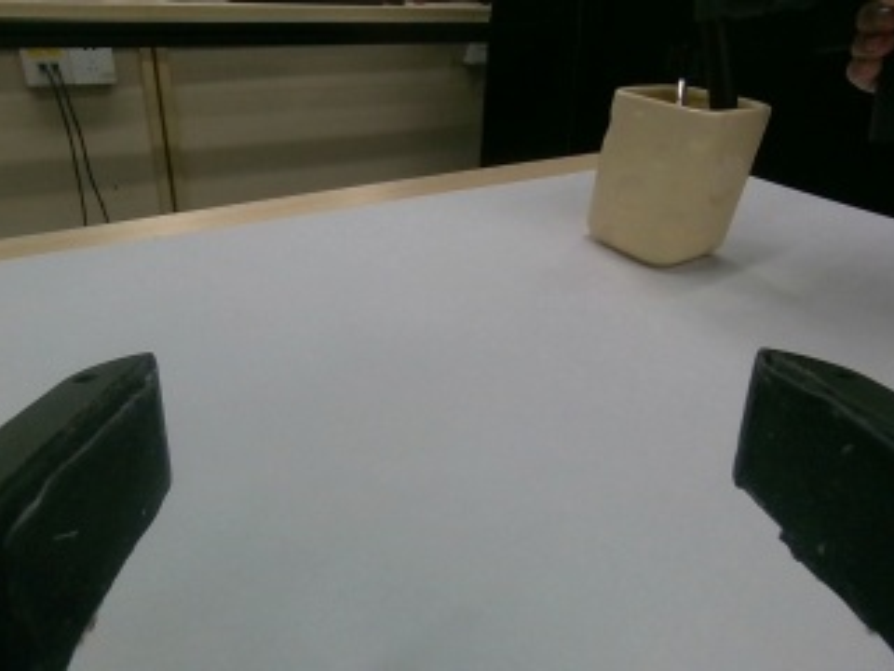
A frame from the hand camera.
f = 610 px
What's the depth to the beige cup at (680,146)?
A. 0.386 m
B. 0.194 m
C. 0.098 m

A

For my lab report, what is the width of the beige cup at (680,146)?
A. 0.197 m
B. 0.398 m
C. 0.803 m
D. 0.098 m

D

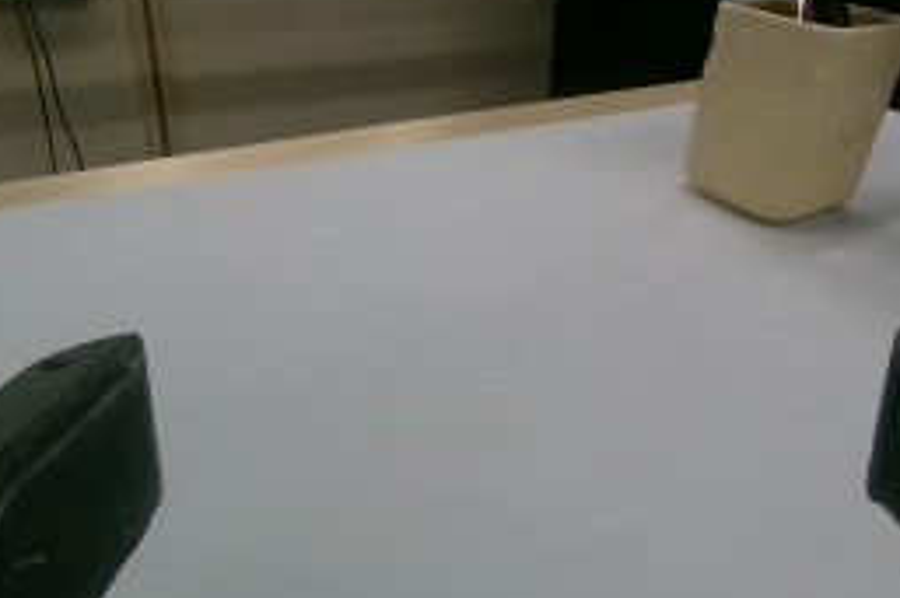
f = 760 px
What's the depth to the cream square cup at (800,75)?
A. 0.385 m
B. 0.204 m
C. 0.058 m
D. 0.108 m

A

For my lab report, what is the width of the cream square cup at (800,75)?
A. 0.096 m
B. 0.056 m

A

